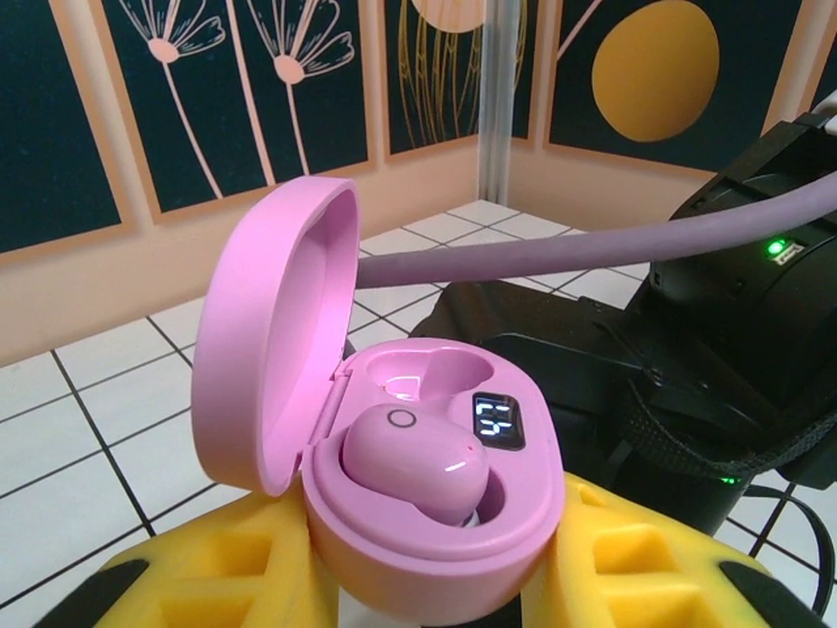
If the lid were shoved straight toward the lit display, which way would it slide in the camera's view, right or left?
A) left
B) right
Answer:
B) right
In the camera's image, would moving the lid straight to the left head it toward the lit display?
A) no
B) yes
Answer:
A) no
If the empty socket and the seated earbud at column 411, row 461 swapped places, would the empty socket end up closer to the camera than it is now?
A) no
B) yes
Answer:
B) yes
